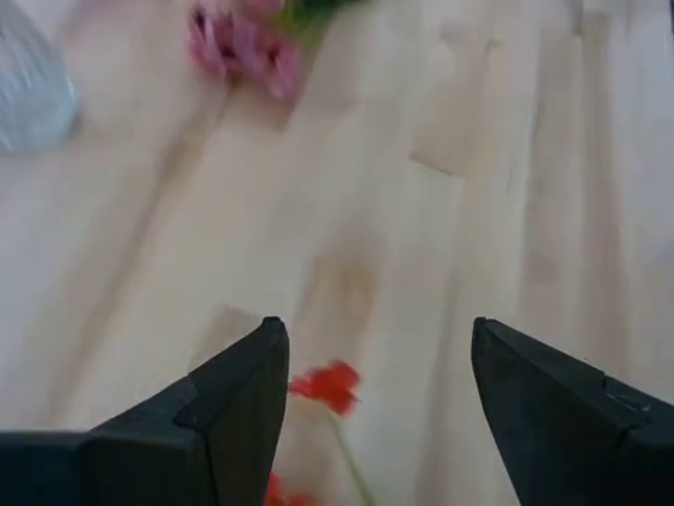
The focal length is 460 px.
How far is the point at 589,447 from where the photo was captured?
0.064 meters

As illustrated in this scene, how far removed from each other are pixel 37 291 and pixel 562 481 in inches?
10.33

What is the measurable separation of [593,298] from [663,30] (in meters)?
0.330

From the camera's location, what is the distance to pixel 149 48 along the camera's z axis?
326 mm

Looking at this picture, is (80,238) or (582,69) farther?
(582,69)

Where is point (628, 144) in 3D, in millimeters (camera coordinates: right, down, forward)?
(239, -89, 369)

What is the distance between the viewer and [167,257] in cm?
26.3

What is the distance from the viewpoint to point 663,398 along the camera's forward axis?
27.8 centimetres

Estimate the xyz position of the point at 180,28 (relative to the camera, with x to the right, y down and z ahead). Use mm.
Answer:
(-117, -167, 339)

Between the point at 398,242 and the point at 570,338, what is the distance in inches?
4.92

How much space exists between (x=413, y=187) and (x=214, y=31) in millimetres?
168

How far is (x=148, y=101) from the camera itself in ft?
1.007

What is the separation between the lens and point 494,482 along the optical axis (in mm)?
241

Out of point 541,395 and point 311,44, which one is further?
point 311,44

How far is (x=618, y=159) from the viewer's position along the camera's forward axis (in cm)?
36.0

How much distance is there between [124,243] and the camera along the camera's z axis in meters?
0.263

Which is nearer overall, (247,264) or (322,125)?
(247,264)

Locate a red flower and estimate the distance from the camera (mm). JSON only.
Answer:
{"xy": [326, 385], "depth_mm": 248}
